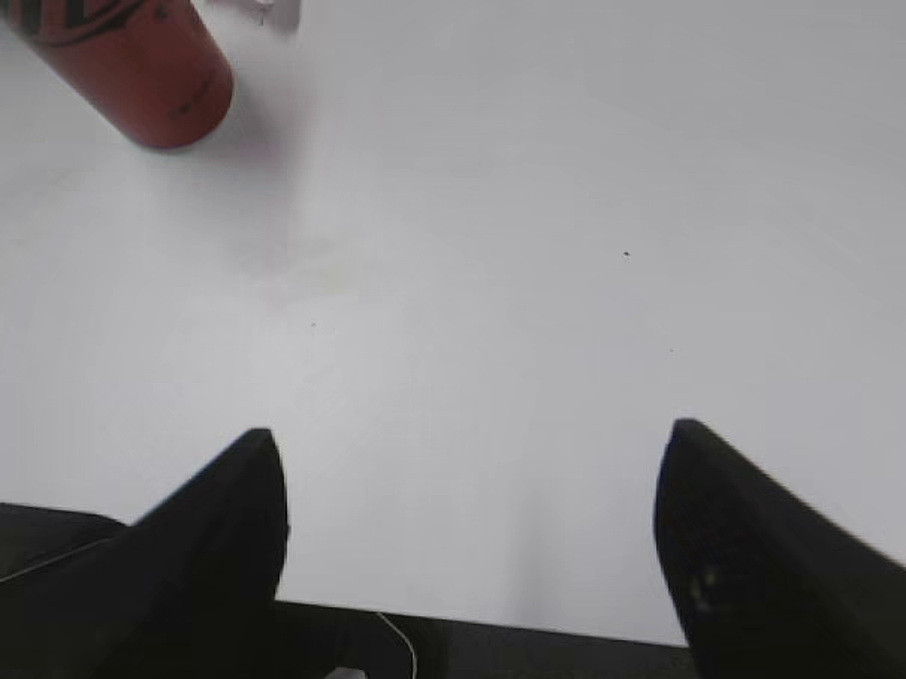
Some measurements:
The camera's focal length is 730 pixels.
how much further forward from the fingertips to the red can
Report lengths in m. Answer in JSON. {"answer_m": 0.176}
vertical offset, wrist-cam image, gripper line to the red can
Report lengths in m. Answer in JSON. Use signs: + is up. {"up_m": 0.053}
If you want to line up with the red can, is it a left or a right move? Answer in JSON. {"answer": "left"}
